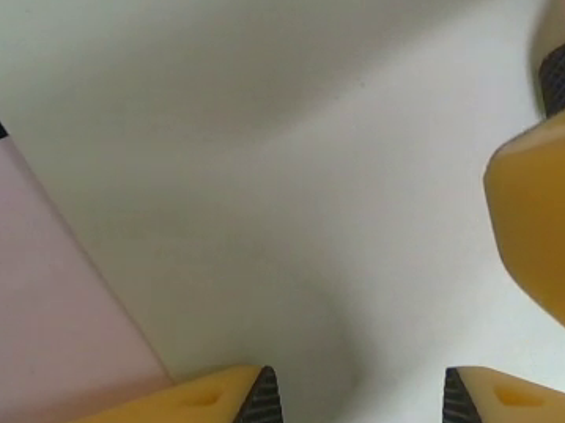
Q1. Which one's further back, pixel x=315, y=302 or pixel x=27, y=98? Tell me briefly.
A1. Pixel x=315, y=302.

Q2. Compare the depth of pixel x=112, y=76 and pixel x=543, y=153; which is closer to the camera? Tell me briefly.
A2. Pixel x=543, y=153, by the look of it.

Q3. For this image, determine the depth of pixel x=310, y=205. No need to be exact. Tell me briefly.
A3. I'd estimate 10 cm.

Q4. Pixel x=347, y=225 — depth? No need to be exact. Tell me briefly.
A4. Depth: 10 cm.

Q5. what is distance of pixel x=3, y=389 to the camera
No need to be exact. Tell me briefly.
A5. Pixel x=3, y=389 sits about 8 cm away.

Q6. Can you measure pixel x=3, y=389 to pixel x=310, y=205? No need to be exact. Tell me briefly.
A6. About 5 cm.

